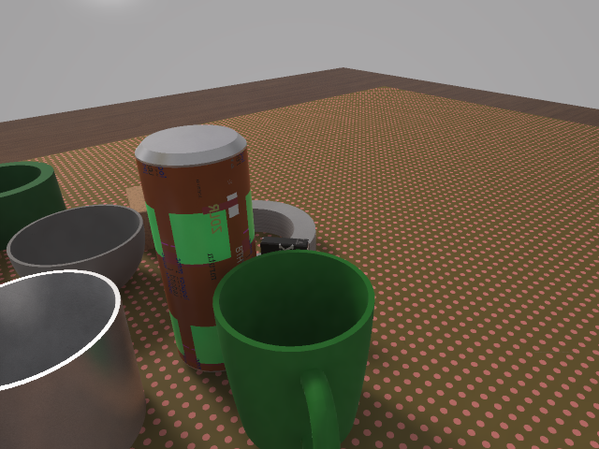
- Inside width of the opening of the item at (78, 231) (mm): 84
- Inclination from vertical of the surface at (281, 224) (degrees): 0
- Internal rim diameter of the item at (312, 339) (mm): 67
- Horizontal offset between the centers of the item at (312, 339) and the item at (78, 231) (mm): 191
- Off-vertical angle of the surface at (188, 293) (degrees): 0
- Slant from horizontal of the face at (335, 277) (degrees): 89
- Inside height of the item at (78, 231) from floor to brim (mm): 42
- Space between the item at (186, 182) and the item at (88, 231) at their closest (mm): 54
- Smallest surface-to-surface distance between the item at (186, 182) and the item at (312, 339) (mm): 4
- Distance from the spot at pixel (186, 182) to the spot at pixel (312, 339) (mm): 116
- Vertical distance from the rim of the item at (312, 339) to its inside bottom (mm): 71
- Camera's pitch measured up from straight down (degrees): 61
